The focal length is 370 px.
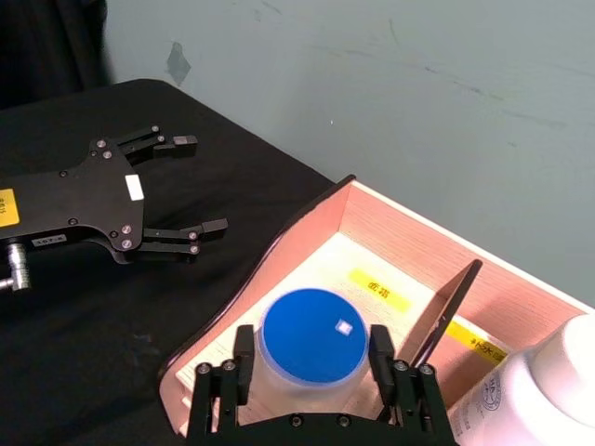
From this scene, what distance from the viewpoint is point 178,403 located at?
23.6cm

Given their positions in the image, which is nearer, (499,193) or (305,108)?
(499,193)

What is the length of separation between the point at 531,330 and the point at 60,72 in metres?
0.857

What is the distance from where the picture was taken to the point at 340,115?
1.517 ft

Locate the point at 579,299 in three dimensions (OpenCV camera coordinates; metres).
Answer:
(0.291, 0.078, 0.371)

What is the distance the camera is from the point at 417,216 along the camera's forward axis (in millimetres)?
261

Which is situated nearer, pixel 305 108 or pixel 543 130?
pixel 543 130

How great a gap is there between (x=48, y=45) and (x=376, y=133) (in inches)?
25.42

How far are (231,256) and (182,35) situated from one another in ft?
1.362

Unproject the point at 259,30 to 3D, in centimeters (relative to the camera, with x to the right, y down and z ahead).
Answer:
(-4.7, -25.7, 48.3)

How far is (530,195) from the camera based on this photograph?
0.356 m

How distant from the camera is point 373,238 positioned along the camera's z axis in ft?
0.964

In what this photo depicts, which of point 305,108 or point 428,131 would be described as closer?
point 428,131

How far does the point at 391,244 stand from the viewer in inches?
11.21

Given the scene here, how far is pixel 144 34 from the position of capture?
2.175 feet

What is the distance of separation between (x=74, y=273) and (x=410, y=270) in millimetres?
310

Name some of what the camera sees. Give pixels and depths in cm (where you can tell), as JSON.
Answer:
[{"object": "white bottle", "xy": [548, 391], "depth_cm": 14.0}, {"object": "blue lid", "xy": [311, 339]}, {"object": "yellow label", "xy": [378, 287], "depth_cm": 27.7}]

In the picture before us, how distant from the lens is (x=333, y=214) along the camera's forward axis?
0.285 metres
